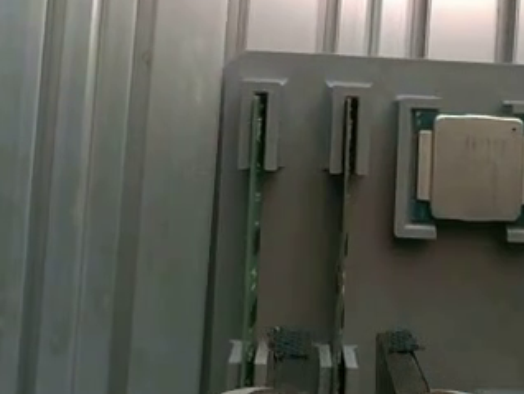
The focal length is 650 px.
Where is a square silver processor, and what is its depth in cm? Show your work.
Position in the image: (480, 150)
Endpoints: (475, 219), (480, 115)
Span in pixels = sqrt((480 - 475)^2 + (219 - 115)^2) = 104 px
Physical span ≈ 4.2 cm
Distance = focal length * physical span / span in pixels = 650 * 4.2 / 104 = 26.2 cm
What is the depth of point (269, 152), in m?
0.256
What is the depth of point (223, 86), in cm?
28.5
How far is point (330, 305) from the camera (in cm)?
27.6
